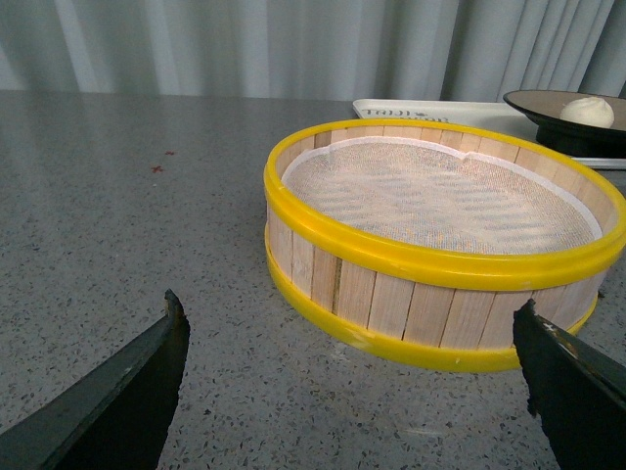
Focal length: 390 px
<question>From the fingertips, how far forward (along the gripper axis) is the yellow-rimmed wooden steamer basket @ (x=428, y=307) (cm)?</question>
<answer>6.1 cm.</answer>
<question>Which direction, left or right, aligns the end effector with the yellow-rimmed wooden steamer basket @ (x=428, y=307)?</question>
<answer>Right.</answer>
